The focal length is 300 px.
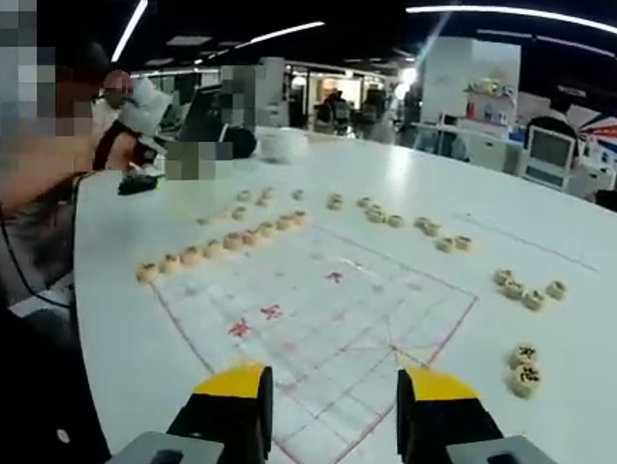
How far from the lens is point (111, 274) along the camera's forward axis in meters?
0.31

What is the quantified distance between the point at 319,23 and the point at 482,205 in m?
5.08

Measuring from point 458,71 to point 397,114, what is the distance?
1.32 metres

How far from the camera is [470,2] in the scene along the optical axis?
8.416ft

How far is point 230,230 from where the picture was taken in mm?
429

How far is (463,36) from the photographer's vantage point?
3728mm

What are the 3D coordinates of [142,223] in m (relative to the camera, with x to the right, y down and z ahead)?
(-0.280, -0.013, 0.449)

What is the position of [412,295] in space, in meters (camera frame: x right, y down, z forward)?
(0.106, 0.066, 0.291)

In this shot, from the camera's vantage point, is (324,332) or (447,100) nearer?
(324,332)

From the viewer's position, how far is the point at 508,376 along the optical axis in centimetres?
18.1

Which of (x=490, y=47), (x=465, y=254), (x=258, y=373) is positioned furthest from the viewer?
(x=490, y=47)

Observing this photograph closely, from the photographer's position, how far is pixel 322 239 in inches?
16.01

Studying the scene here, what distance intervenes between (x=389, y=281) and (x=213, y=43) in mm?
6339

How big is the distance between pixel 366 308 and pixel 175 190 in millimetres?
511

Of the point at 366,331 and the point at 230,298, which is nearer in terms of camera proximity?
the point at 366,331

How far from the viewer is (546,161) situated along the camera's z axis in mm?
1898

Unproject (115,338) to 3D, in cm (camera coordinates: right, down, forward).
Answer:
(-17.9, 9.7, 22.1)

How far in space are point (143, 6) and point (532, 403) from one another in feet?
16.84

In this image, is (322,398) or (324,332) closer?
(322,398)

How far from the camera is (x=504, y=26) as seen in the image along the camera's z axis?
313.0 cm

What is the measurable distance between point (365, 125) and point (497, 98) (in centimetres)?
241.7

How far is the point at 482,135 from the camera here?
2.64 m

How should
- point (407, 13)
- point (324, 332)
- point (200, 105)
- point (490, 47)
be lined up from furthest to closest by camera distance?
point (407, 13), point (490, 47), point (200, 105), point (324, 332)
